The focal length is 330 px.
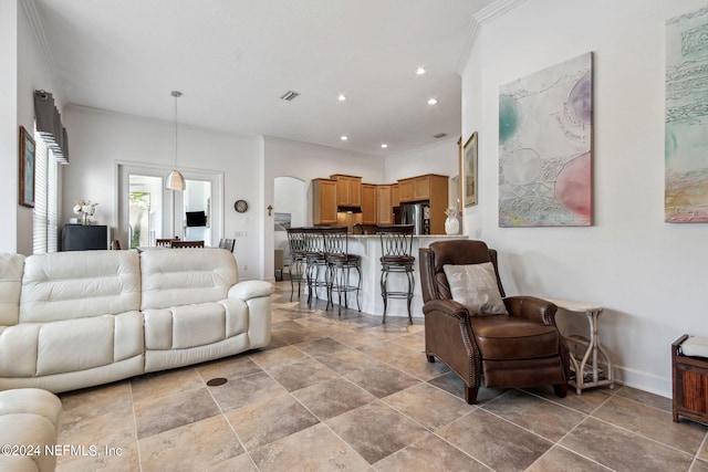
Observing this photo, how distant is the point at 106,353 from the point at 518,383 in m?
2.82

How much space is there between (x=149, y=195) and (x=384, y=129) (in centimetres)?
468

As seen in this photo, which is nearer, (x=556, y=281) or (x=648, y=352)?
(x=648, y=352)

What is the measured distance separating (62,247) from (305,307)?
380cm

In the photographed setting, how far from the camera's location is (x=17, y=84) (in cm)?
283

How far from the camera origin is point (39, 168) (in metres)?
3.83

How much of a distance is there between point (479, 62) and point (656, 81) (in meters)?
1.69

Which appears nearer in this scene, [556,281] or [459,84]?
[556,281]

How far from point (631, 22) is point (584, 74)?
0.39 m

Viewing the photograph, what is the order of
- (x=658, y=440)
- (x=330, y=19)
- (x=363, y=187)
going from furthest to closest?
(x=363, y=187)
(x=330, y=19)
(x=658, y=440)

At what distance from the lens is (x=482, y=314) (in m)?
2.59

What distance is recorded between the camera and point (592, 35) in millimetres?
2537

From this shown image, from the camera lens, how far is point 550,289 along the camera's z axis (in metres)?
2.83

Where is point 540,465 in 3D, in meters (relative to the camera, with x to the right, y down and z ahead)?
(0.89, 1.09, 1.57)

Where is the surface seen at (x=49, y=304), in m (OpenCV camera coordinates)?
(-2.22, 0.50, 2.40)

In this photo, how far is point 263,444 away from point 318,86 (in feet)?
14.7

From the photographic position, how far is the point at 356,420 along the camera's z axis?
1963 millimetres

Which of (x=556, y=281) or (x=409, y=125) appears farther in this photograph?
(x=409, y=125)

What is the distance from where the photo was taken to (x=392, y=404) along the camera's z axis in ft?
7.06

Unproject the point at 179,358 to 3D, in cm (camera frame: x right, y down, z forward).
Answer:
(-140, 99, 265)

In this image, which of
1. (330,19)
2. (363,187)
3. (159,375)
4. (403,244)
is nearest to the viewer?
(159,375)

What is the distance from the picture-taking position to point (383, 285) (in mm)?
4266

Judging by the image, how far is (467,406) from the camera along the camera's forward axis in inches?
83.7
